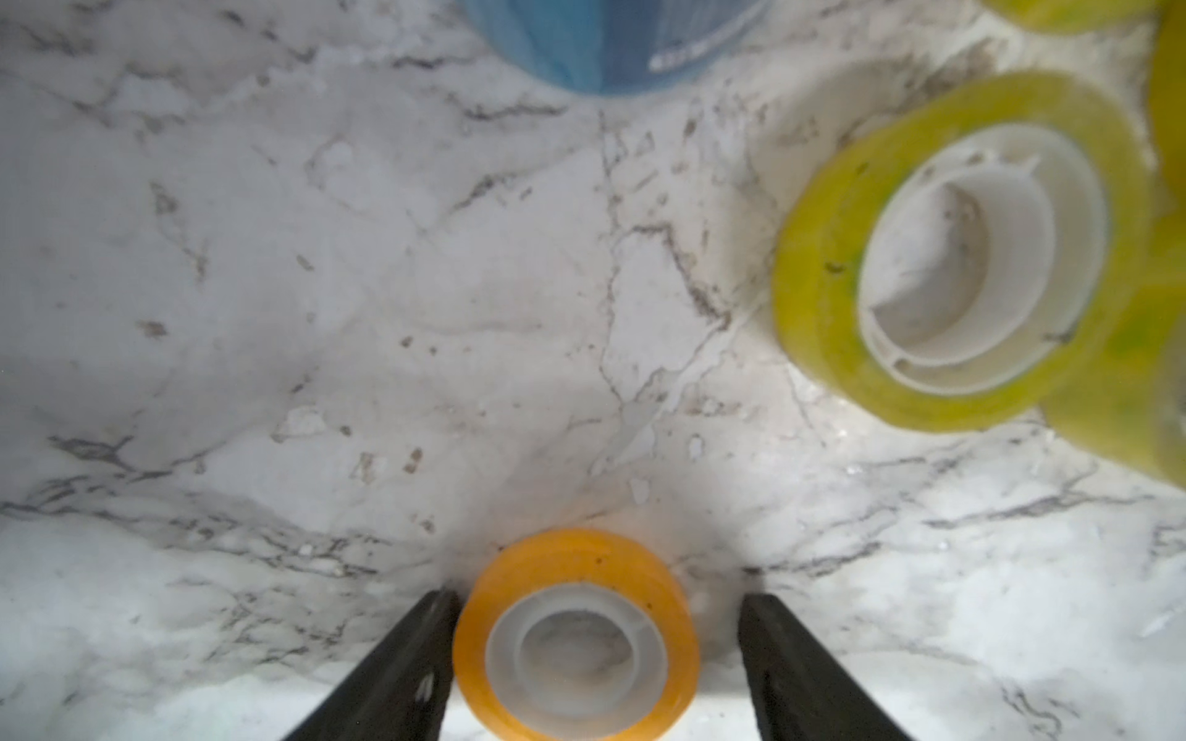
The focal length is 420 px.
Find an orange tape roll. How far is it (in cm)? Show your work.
Position in the image: (582, 580)
Edge pixels: (455, 635), (695, 635)
Size in the image = 695 - 455 = 240 px
Real size ≈ 4.9 cm
Distance from the camera = focal length * real size / size in the image = 420 * 4.9 / 240 = 8.6 cm
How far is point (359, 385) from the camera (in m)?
0.084
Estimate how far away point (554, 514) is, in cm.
9.0
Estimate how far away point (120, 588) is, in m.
0.097
